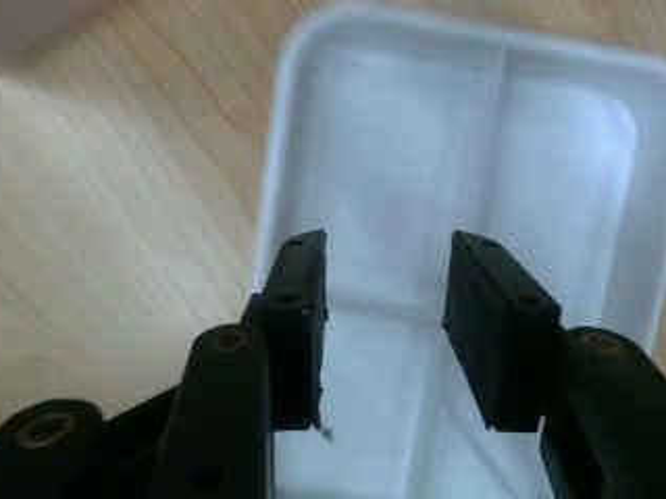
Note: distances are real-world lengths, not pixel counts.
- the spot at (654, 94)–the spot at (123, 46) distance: 219 millimeters
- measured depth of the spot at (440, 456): 207 millimeters
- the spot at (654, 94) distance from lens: 187 millimeters
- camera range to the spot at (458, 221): 194 millimeters
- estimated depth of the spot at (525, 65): 186 millimeters
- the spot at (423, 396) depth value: 203 millimeters
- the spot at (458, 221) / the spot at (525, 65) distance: 70 millimeters
